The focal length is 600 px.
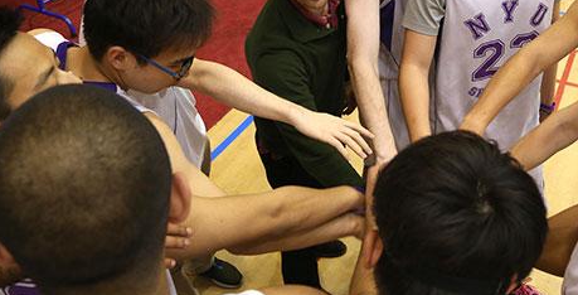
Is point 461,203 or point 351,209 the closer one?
point 461,203

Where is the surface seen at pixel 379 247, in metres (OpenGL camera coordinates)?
(0.19, -0.21, -1.27)

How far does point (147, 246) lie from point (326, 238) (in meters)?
0.99

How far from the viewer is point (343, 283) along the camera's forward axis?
10.7 ft

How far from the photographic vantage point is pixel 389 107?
2.76 metres

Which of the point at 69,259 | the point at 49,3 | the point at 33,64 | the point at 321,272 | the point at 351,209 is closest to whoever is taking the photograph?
the point at 69,259

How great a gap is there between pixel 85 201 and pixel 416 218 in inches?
22.0

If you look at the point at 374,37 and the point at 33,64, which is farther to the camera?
the point at 374,37

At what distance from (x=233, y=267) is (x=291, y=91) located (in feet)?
4.51

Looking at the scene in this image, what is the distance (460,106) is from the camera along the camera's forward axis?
2612 mm

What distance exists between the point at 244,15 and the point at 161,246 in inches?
192

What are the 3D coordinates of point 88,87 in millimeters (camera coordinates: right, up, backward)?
(-346, 108, -1122)

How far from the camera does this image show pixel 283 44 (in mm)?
2290

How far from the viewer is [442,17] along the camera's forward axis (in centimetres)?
233

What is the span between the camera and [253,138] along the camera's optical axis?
434 centimetres

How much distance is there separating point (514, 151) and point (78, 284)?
161 cm

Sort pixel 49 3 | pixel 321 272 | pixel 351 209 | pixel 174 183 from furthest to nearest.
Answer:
pixel 49 3 → pixel 321 272 → pixel 351 209 → pixel 174 183

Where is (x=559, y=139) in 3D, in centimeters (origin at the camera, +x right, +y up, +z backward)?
(98, 2, -207)

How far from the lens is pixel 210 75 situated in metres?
2.44

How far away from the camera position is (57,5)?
20.4 feet

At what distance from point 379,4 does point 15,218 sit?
1790mm

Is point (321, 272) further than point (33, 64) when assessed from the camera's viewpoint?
Yes

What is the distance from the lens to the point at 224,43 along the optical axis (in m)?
5.38
